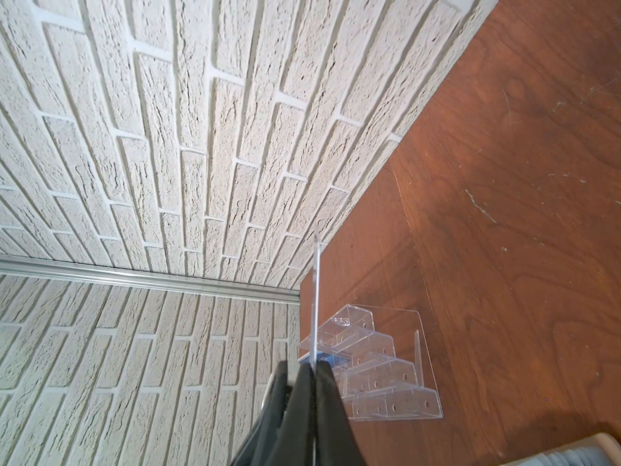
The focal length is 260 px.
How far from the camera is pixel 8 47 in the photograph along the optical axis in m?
0.328

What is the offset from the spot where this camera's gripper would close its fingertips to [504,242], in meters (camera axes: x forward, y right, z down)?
(0.137, 0.173, -0.041)

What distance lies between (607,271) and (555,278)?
29 millimetres

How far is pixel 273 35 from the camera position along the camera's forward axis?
0.303 metres

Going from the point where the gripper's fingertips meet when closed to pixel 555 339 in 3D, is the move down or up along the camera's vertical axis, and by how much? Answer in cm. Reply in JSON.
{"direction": "down", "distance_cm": 2.4}

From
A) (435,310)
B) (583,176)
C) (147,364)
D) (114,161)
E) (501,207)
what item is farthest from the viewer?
(147,364)

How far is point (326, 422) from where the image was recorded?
0.235ft

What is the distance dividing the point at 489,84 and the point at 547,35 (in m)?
0.054

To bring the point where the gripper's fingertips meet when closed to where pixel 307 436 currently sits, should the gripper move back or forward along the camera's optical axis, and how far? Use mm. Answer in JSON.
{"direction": "back", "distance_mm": 27}

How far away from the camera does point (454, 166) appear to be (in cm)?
30.1

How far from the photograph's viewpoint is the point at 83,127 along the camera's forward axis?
0.414m

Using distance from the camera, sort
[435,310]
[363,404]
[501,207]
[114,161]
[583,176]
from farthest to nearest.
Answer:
[114,161]
[363,404]
[435,310]
[501,207]
[583,176]

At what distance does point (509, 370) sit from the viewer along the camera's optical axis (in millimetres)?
214

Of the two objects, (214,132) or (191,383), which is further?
(191,383)

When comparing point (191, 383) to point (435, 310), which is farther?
point (191, 383)

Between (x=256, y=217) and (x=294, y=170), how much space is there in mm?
155

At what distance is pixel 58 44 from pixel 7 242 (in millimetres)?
576

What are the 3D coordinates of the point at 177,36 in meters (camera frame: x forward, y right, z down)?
(0.306, -0.155, -0.214)

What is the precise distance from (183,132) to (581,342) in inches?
20.02

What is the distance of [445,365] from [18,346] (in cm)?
89.2

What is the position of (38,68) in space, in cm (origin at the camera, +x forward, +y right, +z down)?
(34.5, -35.5, -20.1)

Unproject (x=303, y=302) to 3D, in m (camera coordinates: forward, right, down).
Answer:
(0.798, -0.021, 0.196)

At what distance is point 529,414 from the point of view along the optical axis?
7.73 inches

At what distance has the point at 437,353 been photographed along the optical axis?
285 millimetres

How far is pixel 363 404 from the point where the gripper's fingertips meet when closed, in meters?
0.371

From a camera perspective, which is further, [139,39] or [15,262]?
[15,262]

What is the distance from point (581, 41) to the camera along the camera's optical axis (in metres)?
0.197
